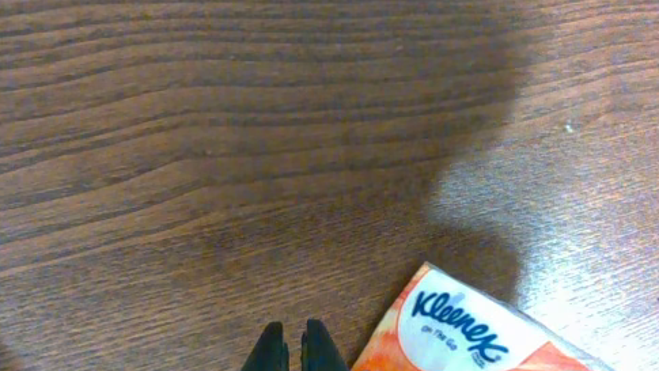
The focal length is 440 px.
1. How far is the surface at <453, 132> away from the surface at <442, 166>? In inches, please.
0.4 in
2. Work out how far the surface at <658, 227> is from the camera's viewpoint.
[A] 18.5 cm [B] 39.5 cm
[A]
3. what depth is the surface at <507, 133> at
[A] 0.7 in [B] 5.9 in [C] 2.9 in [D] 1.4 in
[B]
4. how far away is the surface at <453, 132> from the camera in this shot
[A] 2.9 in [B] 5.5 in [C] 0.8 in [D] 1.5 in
[B]
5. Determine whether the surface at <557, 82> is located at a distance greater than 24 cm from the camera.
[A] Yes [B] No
[B]
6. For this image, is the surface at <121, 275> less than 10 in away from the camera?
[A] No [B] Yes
[B]
